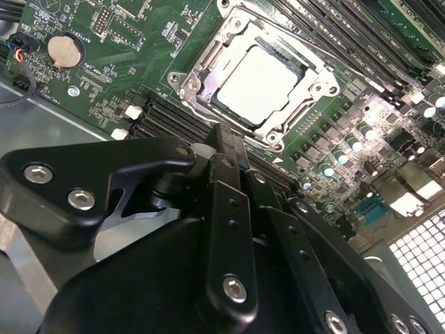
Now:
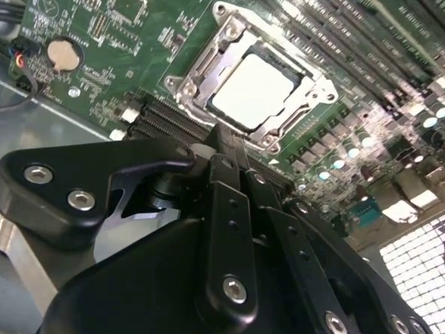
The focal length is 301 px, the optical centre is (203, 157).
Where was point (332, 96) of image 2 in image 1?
[334, 88]
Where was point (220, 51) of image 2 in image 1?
[224, 45]
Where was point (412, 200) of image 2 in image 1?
[417, 191]
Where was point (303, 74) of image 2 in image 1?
[306, 67]
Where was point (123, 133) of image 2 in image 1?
[125, 133]
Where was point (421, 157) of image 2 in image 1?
[423, 148]
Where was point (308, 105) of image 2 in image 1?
[311, 98]
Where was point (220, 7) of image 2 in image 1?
[224, 0]
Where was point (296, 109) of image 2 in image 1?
[299, 103]
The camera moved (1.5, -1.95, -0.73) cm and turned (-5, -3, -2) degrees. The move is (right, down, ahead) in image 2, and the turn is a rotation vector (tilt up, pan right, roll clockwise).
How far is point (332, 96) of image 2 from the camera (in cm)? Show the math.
Same point in image 1: (334, 88)
Lens distortion: small
With the camera's turn undone = (334, 88) rotated by (5, 3, 2) degrees = (360, 63)
Parallax in y = 63 - 96 = -33 px
Pixels from centre = 63 - 157 = -94 px
Depth = (focal length * move down - pixels from centre * move ahead) / parallax = (301 * (-1.95) - (-94) * (-0.73)) / (-33) = (-586.95 - 68.62) / (-33) = -655.57 / (-33) = 19.9 cm
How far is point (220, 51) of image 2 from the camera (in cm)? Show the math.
Same point in image 1: (224, 45)
Lens distortion: small
With the camera's turn undone = (224, 45) rotated by (5, 3, 2) degrees = (246, 14)
Parallax in y = 14 - 51 = -37 px
Pixels from centre = 14 - 157 = -143 px
Depth = (focal length * move down - pixels from centre * move ahead) / parallax = (301 * (-1.95) - (-143) * (-0.73)) / (-37) = (-586.95 - 104.39) / (-37) = -691.34 / (-37) = 18.7 cm
